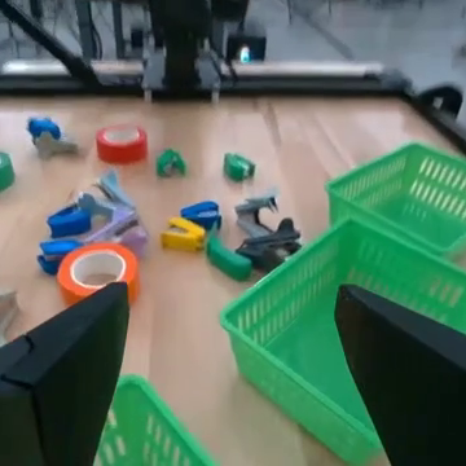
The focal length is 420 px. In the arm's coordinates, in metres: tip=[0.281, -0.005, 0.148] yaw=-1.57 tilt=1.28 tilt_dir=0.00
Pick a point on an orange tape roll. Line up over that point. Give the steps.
Orange tape roll: at (100, 263)
Spot straight below the gripper: below the image
Error right in the image ≈ -0.092 m
Error up in the image ≈ 0.185 m
Image right, in the arm's axes = (cos(yaw), sin(yaw)) = (cos(-1.57), sin(-1.57)) = (0.001, -1.000)
Image up, in the arm's axes = (-sin(yaw), cos(yaw)) = (1.000, 0.001)
Move = error right × image right + error up × image up = -0.092 × (0.001, -1.000) + 0.185 × (1.000, 0.001) = (0.185, 0.092) m
New position = tip + move = (0.281, -0.005) + (0.185, 0.092) = (0.466, 0.087) m
Length of the move = √(0.185² + 0.092²) = 0.207 m
Lined up to begin with (within 0.02 m)? 0.207 ≥ 0.02, so no
